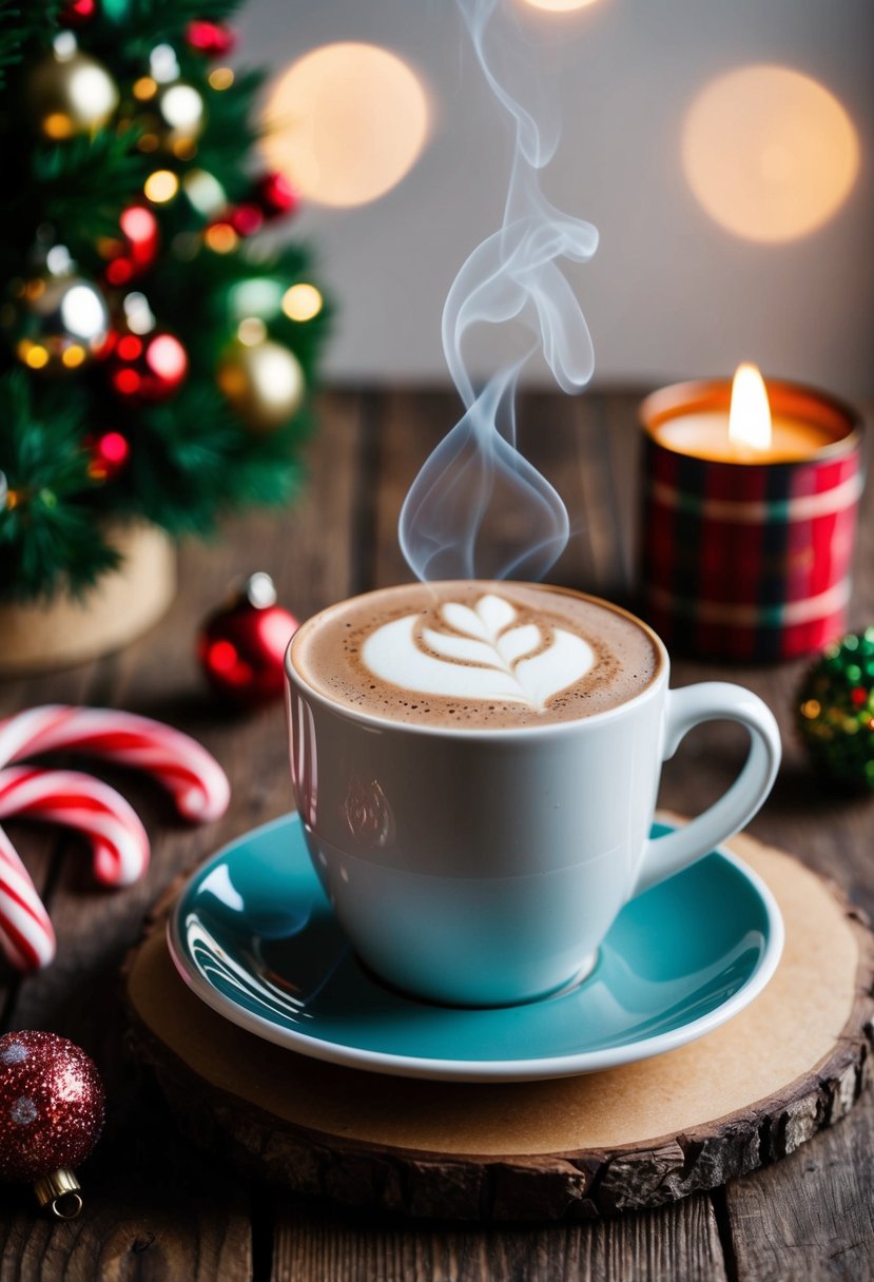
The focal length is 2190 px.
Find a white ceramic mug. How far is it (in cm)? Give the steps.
Pixel: (505, 831)
Opposite edges: (316, 866), (771, 781)
Size in the image = √((771 - 316)² + (866 - 781)²) = 463 px
Actual size ≈ 11.2 cm
Depth = focal length × actual size / size in the image = 2190 × 11.2 / 463 = 53.0 cm
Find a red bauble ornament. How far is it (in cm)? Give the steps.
Pixel: (248, 645)
Opposite edges: (236, 702), (260, 574)
Size in the image = √((260 - 236)² + (702 - 574)²) = 130 px
Actual size ≈ 4.5 cm
Depth = focal length × actual size / size in the image = 2190 × 4.5 / 130 = 75.8 cm
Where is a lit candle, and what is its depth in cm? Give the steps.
Pixel: (749, 517)
Opposite edges: (746, 658), (749, 366)
Size in the image = √((749 - 746)² + (658 - 366)²) = 292 px
Actual size ≈ 10.3 cm
Depth = focal length × actual size / size in the image = 2190 × 10.3 / 292 = 77.2 cm
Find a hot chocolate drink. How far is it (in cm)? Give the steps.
Pixel: (474, 655)
Opposite edges: (290, 653), (659, 658)
Size in the image = √((659 - 290)² + (658 - 653)²) = 369 px
Actual size ≈ 9.4 cm
Depth = focal length × actual size / size in the image = 2190 × 9.4 / 369 = 55.8 cm
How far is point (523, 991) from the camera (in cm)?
55.1
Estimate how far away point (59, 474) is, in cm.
71.6
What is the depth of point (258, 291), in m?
0.811
